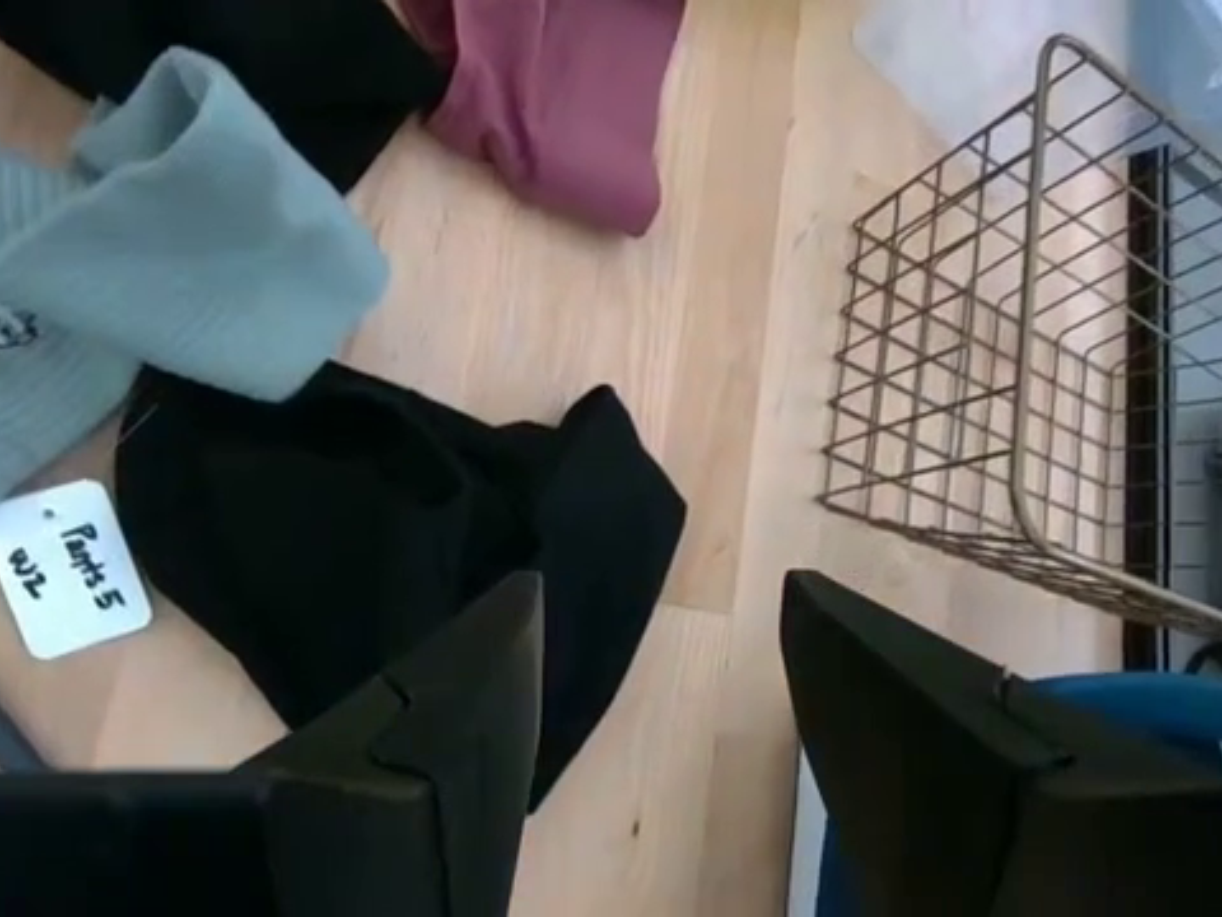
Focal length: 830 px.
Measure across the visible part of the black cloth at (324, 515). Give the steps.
Physical size ≈ 18.4 cm
Edge pixels: (121, 448), (646, 621)
Size in the image = √((646 − 121)² + (621 − 448)²) = 553 px
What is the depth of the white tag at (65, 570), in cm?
25.3
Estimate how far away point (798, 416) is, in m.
0.401
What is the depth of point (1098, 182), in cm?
55.8
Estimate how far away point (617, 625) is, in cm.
29.4
